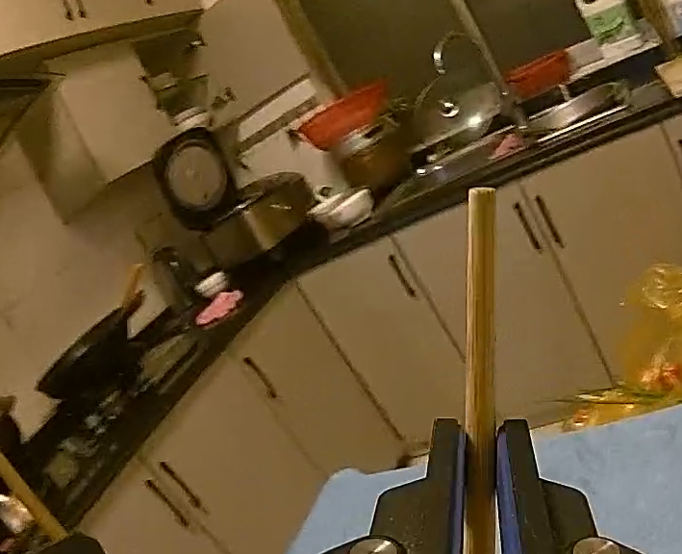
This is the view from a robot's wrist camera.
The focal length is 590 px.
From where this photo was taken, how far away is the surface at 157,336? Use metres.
1.796 metres, roughly.

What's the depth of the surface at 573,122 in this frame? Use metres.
The depth is 1.307 metres.

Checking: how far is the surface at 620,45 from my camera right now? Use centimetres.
154.8 centimetres, roughly.

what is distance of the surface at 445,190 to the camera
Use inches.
Looks like 57.3 inches.

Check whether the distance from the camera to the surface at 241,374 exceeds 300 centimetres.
No.

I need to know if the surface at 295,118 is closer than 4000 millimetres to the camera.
Yes.

